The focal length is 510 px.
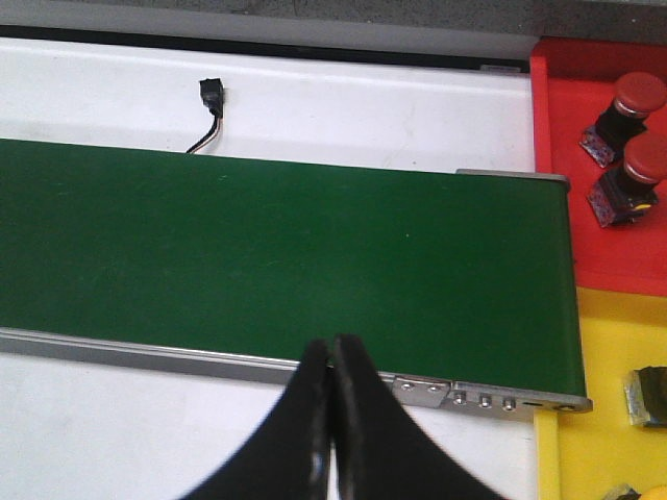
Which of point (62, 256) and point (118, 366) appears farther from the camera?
point (118, 366)

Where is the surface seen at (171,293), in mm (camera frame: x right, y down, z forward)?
(-105, 36, 340)

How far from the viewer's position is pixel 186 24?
517 millimetres

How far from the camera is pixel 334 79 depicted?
0.51 metres

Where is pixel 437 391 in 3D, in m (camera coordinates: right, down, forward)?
(0.064, 0.092, 0.310)

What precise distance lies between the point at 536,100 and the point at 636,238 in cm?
14.0

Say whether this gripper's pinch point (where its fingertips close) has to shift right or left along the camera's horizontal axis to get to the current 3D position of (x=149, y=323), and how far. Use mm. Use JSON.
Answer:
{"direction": "left", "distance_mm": 119}

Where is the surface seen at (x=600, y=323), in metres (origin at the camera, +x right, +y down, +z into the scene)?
(0.199, 0.063, 0.380)

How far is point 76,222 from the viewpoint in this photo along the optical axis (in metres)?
0.37

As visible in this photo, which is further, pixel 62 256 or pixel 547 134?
pixel 547 134

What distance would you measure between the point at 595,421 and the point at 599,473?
1.28 inches

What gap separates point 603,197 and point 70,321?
398 millimetres

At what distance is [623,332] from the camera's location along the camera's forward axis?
1.234 feet

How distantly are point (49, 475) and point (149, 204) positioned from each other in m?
0.20

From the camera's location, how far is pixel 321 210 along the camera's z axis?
36.2 centimetres

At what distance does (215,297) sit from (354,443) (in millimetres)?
275

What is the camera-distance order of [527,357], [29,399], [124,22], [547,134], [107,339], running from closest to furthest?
1. [527,357]
2. [107,339]
3. [29,399]
4. [547,134]
5. [124,22]

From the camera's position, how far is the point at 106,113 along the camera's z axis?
509 millimetres

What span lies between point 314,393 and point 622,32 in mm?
469

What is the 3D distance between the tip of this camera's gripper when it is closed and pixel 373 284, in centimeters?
22.0

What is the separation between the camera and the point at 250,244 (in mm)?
353

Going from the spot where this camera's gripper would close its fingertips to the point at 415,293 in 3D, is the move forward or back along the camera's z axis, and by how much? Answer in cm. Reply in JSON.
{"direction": "forward", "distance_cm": 21.4}

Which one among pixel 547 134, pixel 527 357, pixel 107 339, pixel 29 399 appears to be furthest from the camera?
pixel 547 134

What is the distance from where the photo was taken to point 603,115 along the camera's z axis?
42.4 centimetres

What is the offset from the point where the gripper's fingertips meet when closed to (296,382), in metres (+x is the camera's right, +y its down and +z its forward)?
(-0.009, -0.006, -0.026)

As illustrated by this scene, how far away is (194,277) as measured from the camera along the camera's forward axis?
0.34 m

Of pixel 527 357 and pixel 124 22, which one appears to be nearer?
pixel 527 357
